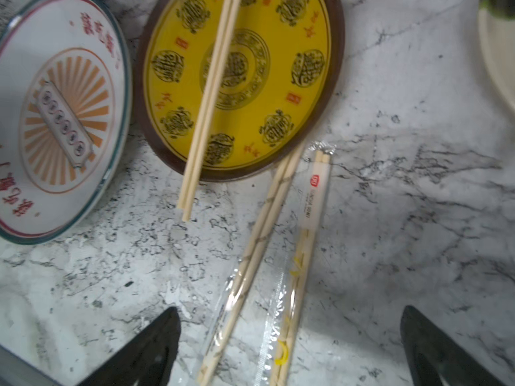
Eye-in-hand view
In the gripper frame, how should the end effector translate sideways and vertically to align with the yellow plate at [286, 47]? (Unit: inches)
left by 0.2, up by 4.0
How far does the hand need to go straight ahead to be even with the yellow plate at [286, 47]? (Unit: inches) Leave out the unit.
4.4
